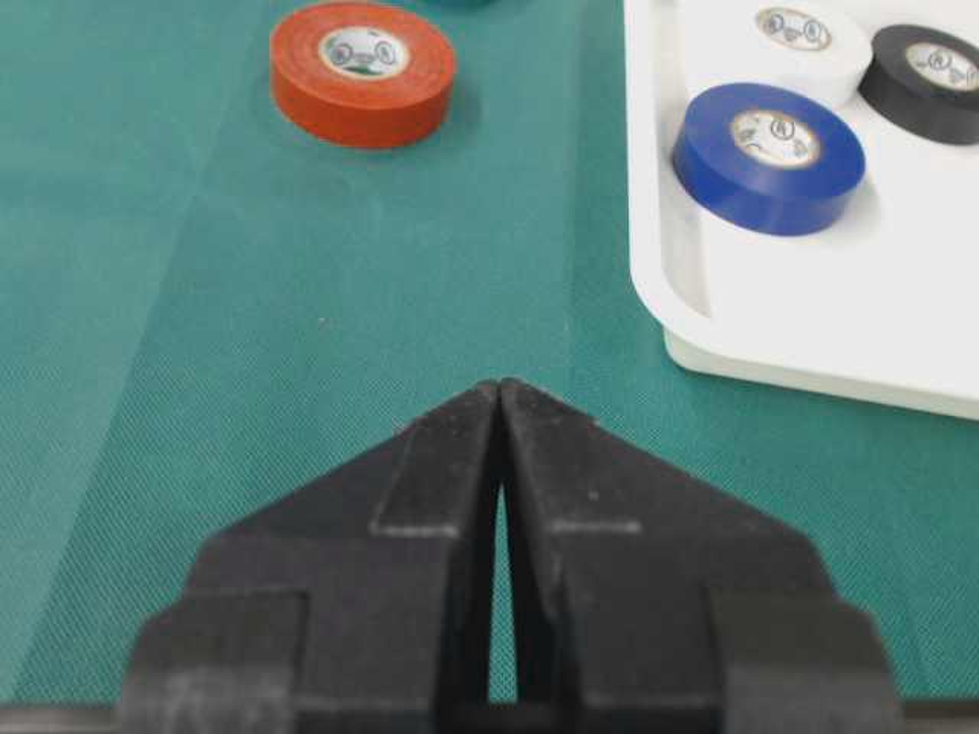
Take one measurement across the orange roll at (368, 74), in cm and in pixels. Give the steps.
Actual size ≈ 7.0 cm
Endpoints: (271, 74), (453, 74)
Size in the image = 453 - 271 = 182 px
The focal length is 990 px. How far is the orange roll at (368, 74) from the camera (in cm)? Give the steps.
Distance from the camera = focal length · actual size / size in the image = 990 · 7.0 / 182 = 38.1 cm
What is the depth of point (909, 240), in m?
0.38
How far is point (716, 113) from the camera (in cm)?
39.2
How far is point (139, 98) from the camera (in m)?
0.39
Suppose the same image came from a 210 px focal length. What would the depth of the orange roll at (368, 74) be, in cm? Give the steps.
Distance from the camera = focal length · actual size / size in the image = 210 · 7.0 / 182 = 8.1 cm
